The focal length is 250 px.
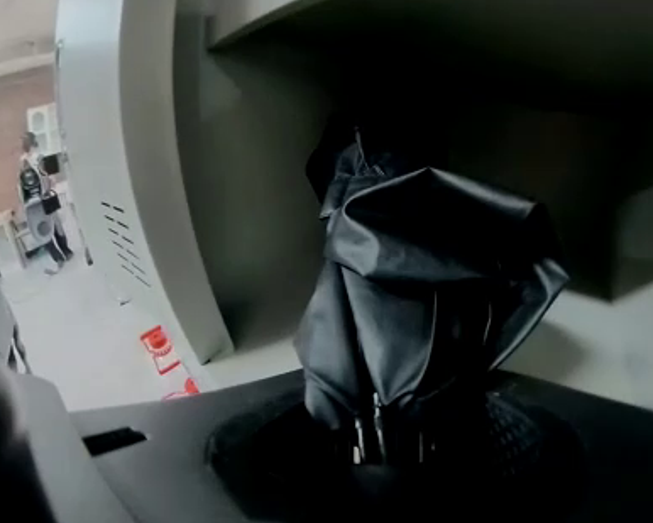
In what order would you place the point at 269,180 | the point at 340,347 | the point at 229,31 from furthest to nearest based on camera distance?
the point at 269,180
the point at 229,31
the point at 340,347

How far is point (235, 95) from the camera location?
0.149m

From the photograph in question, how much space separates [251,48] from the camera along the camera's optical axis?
0.137 m

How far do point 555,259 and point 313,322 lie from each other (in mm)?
75

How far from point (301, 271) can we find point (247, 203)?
83 mm

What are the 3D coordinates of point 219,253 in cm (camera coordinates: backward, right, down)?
(-18.6, -7.6, -0.5)

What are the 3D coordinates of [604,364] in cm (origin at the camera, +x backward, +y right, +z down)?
(-10.9, 19.0, 8.5)

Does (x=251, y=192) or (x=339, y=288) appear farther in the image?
(x=251, y=192)

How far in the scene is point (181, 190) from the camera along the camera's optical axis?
0.126 m

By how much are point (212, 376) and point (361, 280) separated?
0.487 ft

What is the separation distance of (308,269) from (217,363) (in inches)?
4.45

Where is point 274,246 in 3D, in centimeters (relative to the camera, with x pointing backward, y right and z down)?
(-21.6, -4.2, -1.2)

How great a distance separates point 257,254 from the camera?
0.686ft

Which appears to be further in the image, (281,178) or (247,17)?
(281,178)

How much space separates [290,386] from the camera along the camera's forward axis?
0.080m

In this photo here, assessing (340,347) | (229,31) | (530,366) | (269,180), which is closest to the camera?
(340,347)

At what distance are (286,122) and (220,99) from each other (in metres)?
0.050

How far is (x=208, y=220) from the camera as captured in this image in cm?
17.2

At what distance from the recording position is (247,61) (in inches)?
5.54

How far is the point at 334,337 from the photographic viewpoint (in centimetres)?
7.5

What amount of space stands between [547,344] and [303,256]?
21.6 centimetres

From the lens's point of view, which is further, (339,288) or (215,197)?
(215,197)

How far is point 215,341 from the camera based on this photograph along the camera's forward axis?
0.169m
